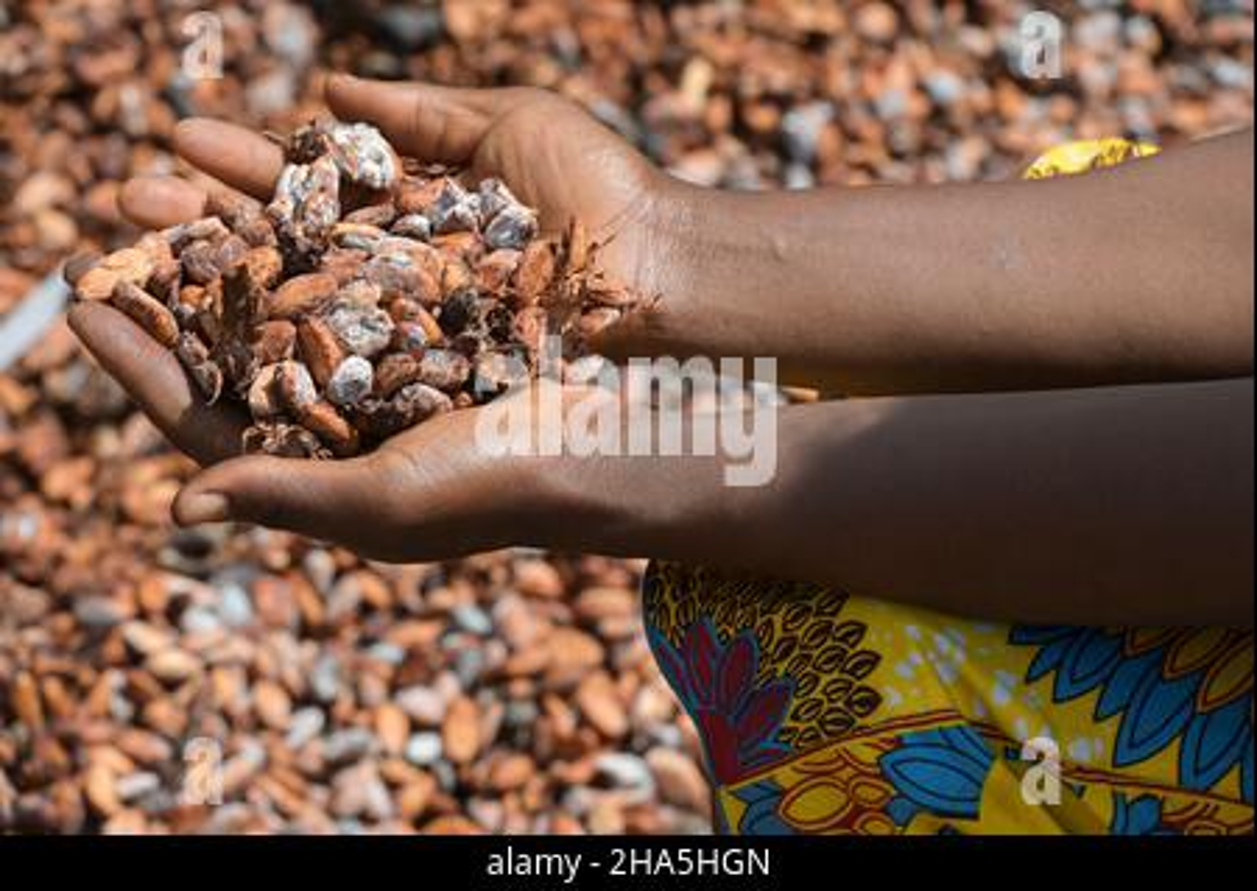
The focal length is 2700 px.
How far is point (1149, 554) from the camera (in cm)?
65.8
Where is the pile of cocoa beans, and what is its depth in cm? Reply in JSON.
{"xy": [361, 294], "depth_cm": 80.4}
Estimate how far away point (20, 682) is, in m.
0.974
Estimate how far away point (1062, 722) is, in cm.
69.9
